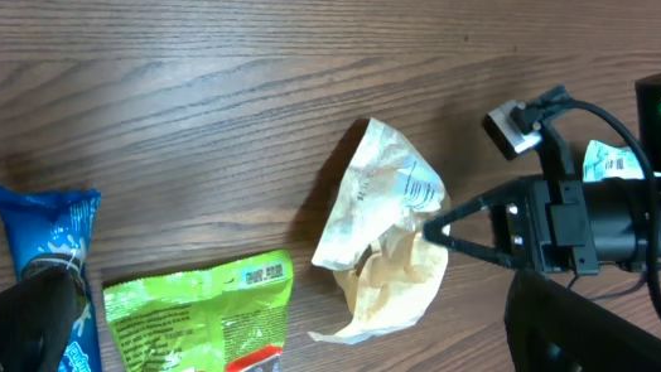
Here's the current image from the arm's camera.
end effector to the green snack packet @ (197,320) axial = 6 inches
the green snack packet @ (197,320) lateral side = Left
